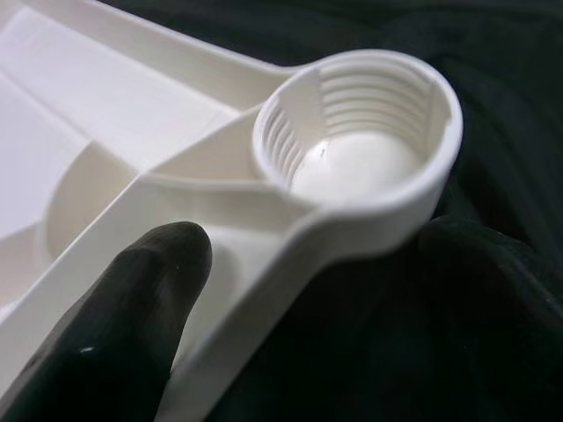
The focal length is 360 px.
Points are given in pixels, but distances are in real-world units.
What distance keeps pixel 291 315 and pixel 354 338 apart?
0.016 m

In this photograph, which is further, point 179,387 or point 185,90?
point 185,90

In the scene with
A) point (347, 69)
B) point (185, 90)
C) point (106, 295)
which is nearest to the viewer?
point (106, 295)

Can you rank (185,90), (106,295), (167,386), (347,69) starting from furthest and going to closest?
(185,90), (347,69), (167,386), (106,295)

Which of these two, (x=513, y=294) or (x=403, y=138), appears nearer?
(x=513, y=294)

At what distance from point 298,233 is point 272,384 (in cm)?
3.8

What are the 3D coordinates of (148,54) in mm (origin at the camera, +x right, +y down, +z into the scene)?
(-69, -77, 178)

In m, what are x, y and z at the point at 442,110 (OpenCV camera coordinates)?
(0.043, -0.027, 0.098)

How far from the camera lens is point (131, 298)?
62 millimetres

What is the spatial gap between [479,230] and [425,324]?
0.025 m

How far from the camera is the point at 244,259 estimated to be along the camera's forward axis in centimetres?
11.3

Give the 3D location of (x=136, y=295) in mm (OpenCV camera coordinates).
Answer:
(-26, 15, 63)

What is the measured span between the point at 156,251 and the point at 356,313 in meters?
0.049

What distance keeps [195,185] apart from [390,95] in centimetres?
6.6

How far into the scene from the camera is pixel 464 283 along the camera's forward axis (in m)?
0.073

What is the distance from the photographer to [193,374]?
82 mm

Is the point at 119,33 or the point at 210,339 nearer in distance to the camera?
the point at 210,339

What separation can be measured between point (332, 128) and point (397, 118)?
2.2cm

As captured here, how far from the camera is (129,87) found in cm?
17.7

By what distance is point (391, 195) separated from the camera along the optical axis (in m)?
0.082

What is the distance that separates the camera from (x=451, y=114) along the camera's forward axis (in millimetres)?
91

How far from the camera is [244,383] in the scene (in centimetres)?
8.6

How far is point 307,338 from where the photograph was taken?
0.289 feet
